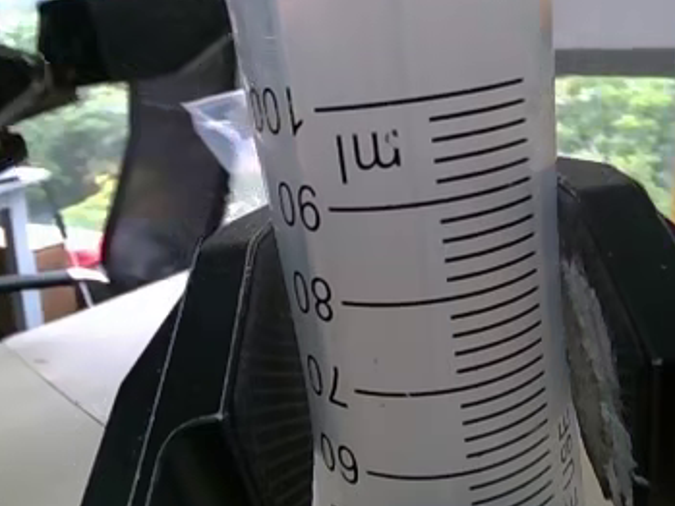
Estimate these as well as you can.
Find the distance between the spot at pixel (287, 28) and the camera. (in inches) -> 2.8
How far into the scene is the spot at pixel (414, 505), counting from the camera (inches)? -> 3.3
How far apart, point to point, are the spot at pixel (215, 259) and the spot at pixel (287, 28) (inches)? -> 1.0
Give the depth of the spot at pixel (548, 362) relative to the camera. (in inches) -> 3.3
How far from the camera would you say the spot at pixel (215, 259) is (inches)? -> 3.2
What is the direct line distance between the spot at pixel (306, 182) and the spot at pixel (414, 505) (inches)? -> 1.5
